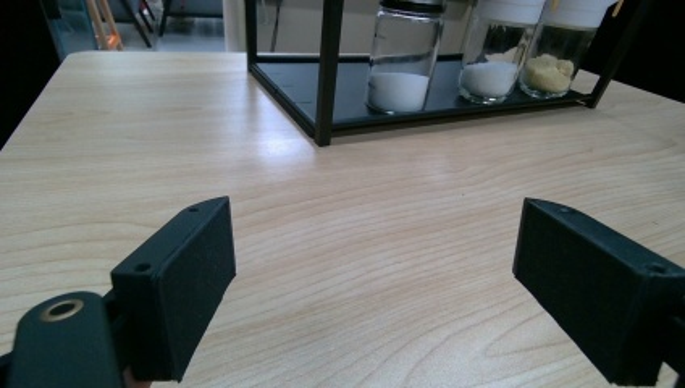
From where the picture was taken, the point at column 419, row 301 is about 16.4 cm away.
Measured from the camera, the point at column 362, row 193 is 23.1 cm away.
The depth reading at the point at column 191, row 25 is 344.1 cm.
